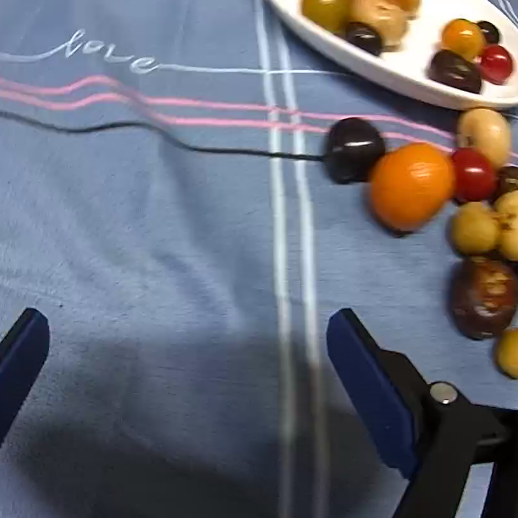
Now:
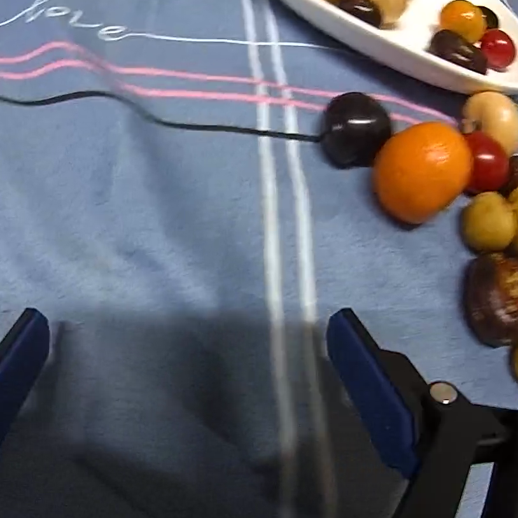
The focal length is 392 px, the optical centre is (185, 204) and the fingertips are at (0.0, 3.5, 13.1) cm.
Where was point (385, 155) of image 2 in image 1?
[378, 173]
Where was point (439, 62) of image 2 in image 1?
[433, 85]
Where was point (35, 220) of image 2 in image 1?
[84, 232]
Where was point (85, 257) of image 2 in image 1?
[126, 261]
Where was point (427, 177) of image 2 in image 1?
[412, 192]
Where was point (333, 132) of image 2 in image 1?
[334, 153]
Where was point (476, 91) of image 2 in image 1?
[470, 108]
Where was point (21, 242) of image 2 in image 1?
[73, 250]
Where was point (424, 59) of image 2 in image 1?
[419, 83]
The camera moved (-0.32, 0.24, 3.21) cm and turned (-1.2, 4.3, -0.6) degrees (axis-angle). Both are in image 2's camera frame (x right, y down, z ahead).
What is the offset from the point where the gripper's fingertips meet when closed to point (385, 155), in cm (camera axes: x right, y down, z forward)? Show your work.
Match in image 1: (378, 173)
Lens distortion: large, but it mostly cancels out here
Without the rotation = (378, 173) rotated by (1.2, -4.3, 0.6) degrees = (343, 168)
Parallax in x = 343 - 385 = -42 px
Pixels from centre = 343 - 185 = 158 px
Depth = (focal length * move right - pixels from centre * move ahead) / parallax = (392 * (-0.32) - 158 * 3.21) / (-42) = (-125.44 - 507.18) / (-42) = -632.62 / (-42) = 15.1 cm
Right of the camera ≈ 8.6 cm
Down from the camera ≈ -2.1 cm
From the fingertips = (right, down, depth) - fingertips = (8.6, -2.1, 15.1) - (0.0, 3.5, 13.1) = (8.6, -5.6, 2.0) cm
Would closing now pinch that exact spot? no
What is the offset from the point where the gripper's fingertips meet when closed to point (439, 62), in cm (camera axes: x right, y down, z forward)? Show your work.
Match in image 1: (433, 85)
Lens distortion: too large to triangulate
Estimated depth ≈ 16.3 cm
Right of the camera ≈ 13.2 cm
Down from the camera ≈ -7.4 cm
From the fingertips = (right, down, depth) - fingertips = (13.2, -7.4, 16.3) - (0.0, 3.5, 13.1) = (13.2, -10.9, 3.2) cm
Would closing now pinch that exact spot? no
